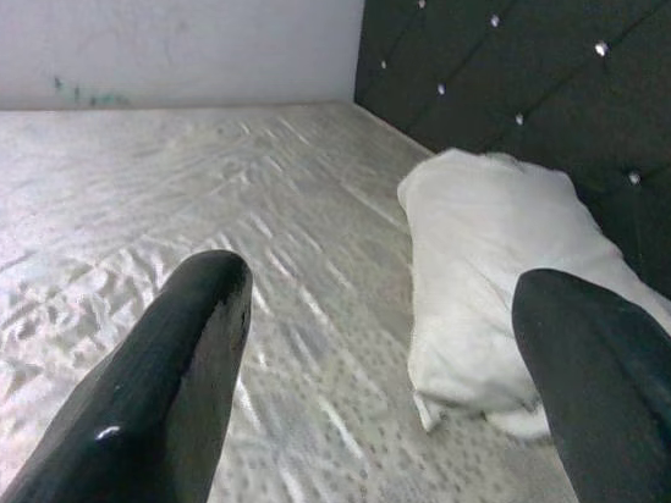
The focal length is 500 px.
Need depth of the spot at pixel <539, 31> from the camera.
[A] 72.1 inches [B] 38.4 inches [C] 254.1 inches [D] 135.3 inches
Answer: [B] 38.4 inches
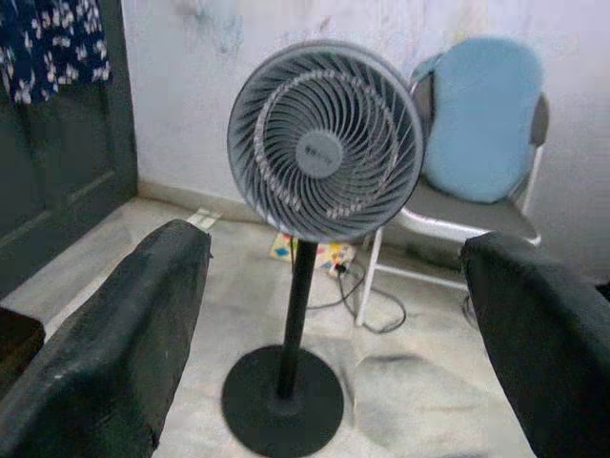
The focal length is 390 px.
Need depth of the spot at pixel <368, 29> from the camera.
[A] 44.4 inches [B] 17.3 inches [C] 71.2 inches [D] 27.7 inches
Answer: [A] 44.4 inches
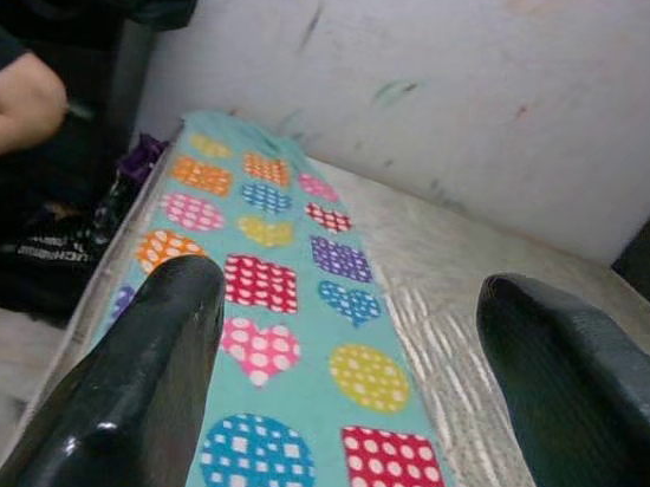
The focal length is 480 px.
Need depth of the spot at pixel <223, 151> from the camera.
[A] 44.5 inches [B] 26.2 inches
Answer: [A] 44.5 inches
